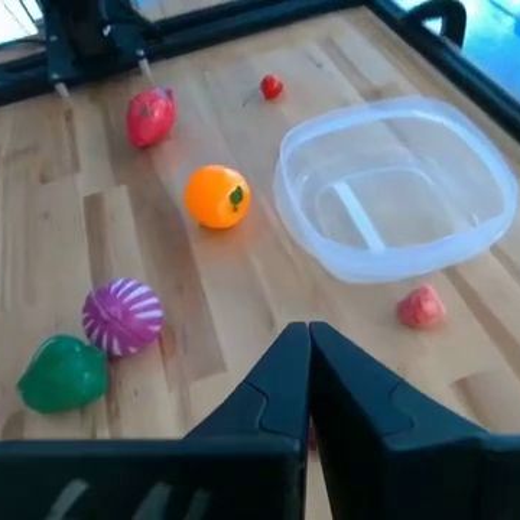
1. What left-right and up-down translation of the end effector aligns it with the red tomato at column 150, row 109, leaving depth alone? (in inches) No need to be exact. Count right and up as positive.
-5, 1
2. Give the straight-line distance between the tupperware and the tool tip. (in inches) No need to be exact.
13
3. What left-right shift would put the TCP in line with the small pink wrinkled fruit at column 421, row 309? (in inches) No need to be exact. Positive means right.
4
